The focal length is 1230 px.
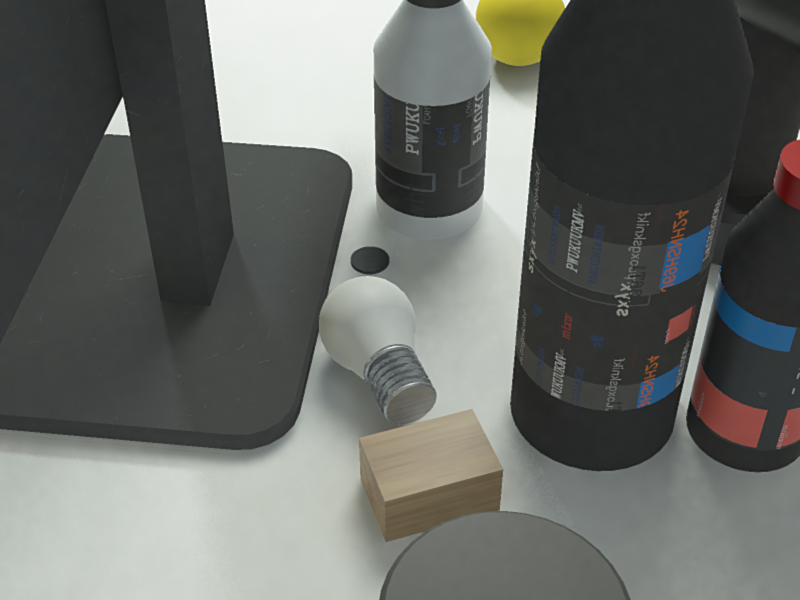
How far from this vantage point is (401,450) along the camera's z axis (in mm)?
517

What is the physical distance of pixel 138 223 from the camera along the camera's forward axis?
65.4 centimetres

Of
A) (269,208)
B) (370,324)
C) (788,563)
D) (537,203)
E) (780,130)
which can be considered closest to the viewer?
(537,203)

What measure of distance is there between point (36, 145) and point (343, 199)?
0.817 ft

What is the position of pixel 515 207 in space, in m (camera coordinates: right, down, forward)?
(0.064, -0.051, 0.679)

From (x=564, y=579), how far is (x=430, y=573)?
0.129 feet

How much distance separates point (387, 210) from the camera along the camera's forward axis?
2.165 feet

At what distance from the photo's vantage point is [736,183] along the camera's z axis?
62.5 centimetres

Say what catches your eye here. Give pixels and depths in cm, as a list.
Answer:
- coin [369,260]: 64.4 cm
- block [429,473]: 50.8 cm

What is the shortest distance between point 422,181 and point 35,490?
24.3cm

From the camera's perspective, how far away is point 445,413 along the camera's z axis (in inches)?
22.40

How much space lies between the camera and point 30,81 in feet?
1.414

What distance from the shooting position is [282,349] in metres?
0.585

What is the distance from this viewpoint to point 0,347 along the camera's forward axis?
1.925ft

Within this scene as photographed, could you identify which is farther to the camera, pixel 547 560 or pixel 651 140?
pixel 651 140

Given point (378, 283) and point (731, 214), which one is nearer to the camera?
point (378, 283)

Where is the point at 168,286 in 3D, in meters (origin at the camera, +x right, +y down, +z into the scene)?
(-0.113, -0.007, 0.602)

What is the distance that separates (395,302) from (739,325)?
155 mm
